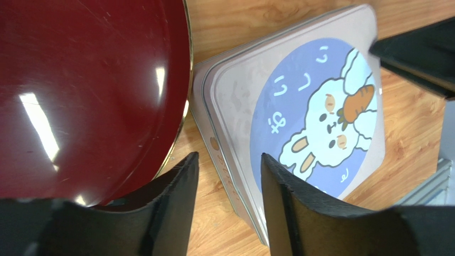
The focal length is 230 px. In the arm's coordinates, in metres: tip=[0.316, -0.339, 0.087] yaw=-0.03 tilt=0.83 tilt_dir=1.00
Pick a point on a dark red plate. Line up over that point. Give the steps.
Dark red plate: at (97, 54)
Going straight down, the gripper lands at: (191, 137)
Offset right in the picture: about -0.070 m
Offset up in the picture: about 0.069 m
Picture right, in the arm's axes = (cos(yaw), sin(yaw)) = (cos(-0.03), sin(-0.03)) = (1.000, -0.030)
Picture up, in the arm's axes = (-sin(yaw), cos(yaw)) = (0.030, 1.000)
Move = offset right * picture right + offset up * picture up = -0.070 * (1.000, -0.030) + 0.069 * (0.030, 1.000) = (-0.068, 0.071) m
New position = tip + move = (0.316, -0.339) + (-0.068, 0.071) = (0.248, -0.268) m
Length of the move = sqrt((-0.068)^2 + 0.071^2) = 0.098 m
Lined up before the move (within 0.02 m)? 0.098 >= 0.02, so no
